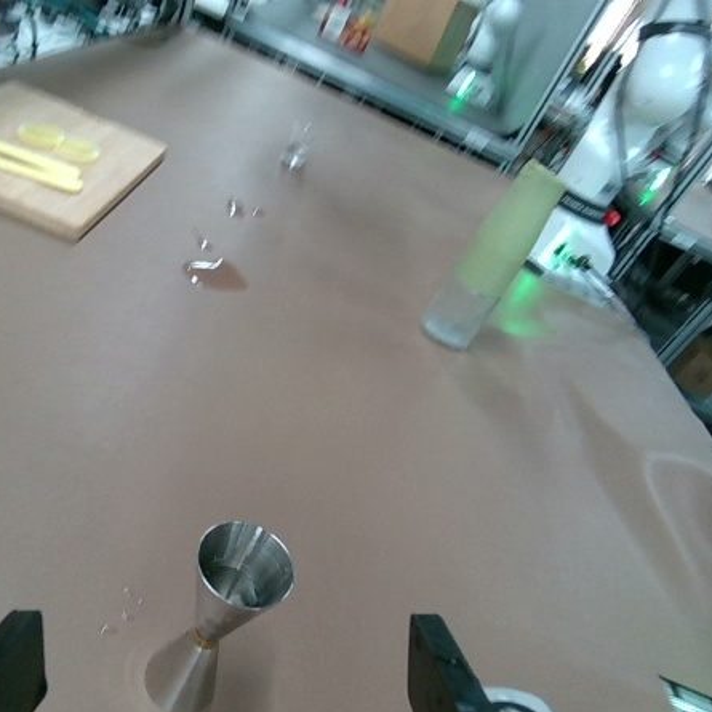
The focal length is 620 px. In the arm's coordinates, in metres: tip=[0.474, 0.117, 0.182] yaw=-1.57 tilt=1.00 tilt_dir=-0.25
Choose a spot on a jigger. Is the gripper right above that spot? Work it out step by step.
Jigger: pixel (247, 572)
Where the gripper would land: below the image
Error right in the image ≈ 0.038 m
Error up in the image ≈ 0.088 m
Image right, in the arm's axes = (cos(yaw), sin(yaw)) = (cos(-1.57), sin(-1.57)) = (0.001, -1.000)
Image up, in the arm's axes = (-sin(yaw), cos(yaw)) = (1.000, 0.001)
Move = error right × image right + error up × image up = 0.038 × (0.001, -1.000) + 0.088 × (1.000, 0.001) = (0.088, -0.038) m
Target = tip + move = (0.474, 0.117) + (0.088, -0.038) = (0.562, 0.079) m
Distance to move = √(0.088² + (-0.038)²) = 0.096 m
Lined up (within 0.02 m)? 0.096 ≥ 0.02, so no
